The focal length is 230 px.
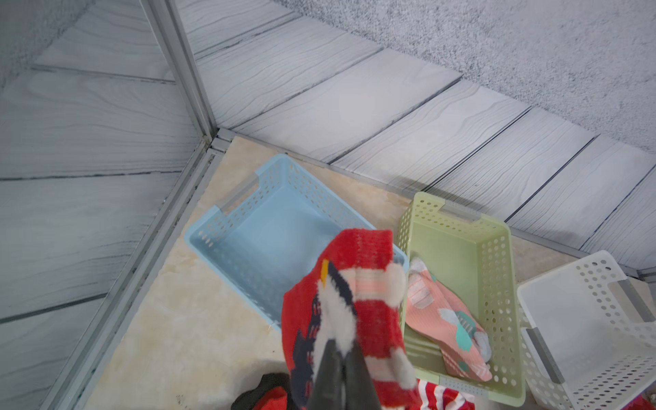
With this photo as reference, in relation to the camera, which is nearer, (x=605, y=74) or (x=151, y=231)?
(x=605, y=74)

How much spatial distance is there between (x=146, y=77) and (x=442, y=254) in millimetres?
600

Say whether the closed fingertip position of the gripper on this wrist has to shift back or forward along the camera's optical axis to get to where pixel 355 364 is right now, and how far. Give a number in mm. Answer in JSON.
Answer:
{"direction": "back", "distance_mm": 20}

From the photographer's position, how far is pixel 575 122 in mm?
351

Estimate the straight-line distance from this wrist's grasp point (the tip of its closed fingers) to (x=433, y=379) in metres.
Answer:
0.310

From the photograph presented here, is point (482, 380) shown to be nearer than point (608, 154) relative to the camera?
Yes

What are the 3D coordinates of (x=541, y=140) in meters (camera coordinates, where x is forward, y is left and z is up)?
(0.385, -0.345, 0.122)

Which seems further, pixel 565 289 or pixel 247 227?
pixel 565 289

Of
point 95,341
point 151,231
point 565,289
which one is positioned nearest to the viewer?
point 95,341

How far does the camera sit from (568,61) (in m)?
0.287

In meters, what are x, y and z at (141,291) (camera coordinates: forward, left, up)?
(0.363, 0.308, -0.110)

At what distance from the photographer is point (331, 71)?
0.362 metres

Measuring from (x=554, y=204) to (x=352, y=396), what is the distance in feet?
2.104

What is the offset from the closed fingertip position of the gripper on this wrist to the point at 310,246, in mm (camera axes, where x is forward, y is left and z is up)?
(342, 49, -3)

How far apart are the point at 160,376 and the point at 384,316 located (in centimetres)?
38.8

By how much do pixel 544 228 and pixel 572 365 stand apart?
27.7cm

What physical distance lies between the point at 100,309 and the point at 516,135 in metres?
0.723

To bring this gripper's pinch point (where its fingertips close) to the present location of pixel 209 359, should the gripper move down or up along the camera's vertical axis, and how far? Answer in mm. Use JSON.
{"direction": "down", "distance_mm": 148}

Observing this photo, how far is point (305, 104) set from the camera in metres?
0.420

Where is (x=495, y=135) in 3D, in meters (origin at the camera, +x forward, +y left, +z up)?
(0.395, -0.275, 0.132)

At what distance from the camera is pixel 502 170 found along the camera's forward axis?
0.452 metres

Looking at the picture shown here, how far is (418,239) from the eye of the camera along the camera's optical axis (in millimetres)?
491

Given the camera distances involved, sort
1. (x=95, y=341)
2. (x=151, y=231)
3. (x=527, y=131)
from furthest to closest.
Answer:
(x=151, y=231)
(x=527, y=131)
(x=95, y=341)

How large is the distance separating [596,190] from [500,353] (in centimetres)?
35.4

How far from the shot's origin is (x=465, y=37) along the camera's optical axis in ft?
0.918

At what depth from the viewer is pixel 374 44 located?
0.318 metres

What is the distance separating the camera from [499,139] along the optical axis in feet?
1.314
